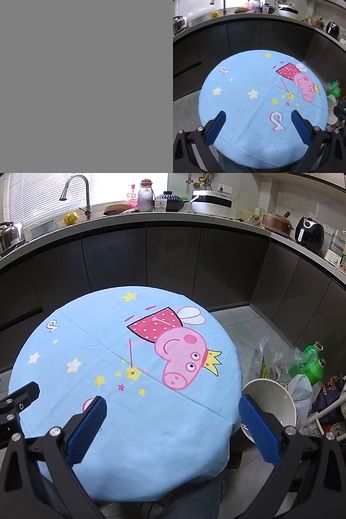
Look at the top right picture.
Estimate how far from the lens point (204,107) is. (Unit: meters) 0.234 m
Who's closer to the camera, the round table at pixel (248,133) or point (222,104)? the round table at pixel (248,133)
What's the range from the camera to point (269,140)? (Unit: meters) 0.192 m
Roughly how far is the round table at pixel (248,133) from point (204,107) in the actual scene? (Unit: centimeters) 17.7 cm
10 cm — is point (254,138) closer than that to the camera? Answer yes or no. no
